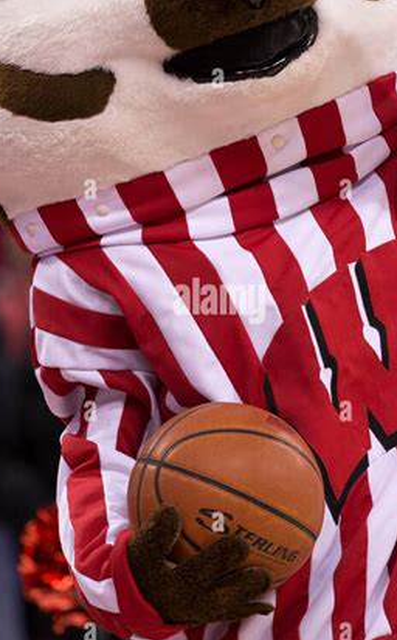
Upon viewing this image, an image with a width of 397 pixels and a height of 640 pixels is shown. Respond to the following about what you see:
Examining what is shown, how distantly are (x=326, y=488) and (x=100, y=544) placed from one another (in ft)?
0.85

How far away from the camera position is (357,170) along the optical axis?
14.0ft

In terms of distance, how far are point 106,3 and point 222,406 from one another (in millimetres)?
517

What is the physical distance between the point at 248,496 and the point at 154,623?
9.9 inches

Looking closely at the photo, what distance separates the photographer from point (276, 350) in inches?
162

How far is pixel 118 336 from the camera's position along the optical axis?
166 inches

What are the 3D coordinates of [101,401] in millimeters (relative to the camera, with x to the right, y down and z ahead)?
(-113, 95, 4217)

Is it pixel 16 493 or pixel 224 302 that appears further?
pixel 16 493

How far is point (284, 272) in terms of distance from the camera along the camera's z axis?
4154 mm

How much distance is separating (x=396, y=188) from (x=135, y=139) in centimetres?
35

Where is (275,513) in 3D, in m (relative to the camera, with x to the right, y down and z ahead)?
(0.08, 0.20, 3.79)

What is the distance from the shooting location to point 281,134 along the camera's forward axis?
420 cm

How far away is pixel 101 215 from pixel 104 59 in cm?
19

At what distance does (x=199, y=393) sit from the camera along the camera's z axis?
4.10 m

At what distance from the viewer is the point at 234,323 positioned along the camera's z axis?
162 inches

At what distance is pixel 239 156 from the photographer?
4.21 meters

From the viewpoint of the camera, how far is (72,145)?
413cm

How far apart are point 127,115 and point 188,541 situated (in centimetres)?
55

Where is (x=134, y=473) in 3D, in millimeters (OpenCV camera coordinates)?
(-70, 165, 3927)

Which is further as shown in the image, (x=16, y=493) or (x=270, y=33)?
(x=16, y=493)

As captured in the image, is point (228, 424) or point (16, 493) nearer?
point (228, 424)
